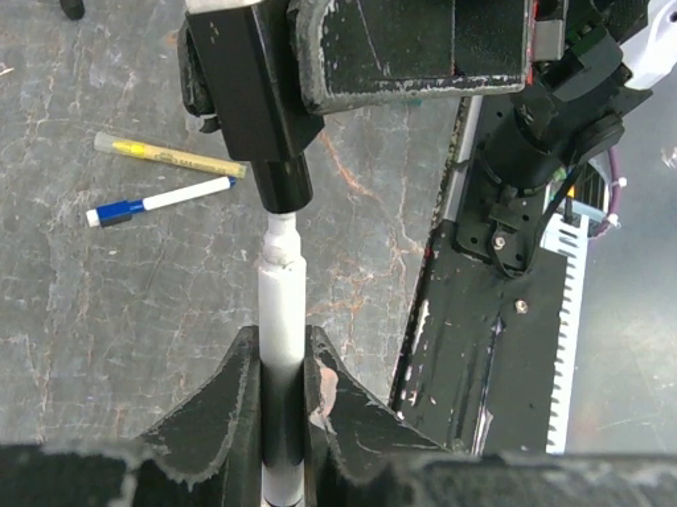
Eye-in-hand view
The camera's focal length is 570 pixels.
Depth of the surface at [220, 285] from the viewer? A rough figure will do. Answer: 41 cm
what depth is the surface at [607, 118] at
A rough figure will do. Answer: 40 cm
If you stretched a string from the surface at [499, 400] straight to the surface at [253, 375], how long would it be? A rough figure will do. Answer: 36 cm
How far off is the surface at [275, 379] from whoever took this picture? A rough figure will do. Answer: 10 cm
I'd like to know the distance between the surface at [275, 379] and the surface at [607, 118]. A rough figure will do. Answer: 38 cm
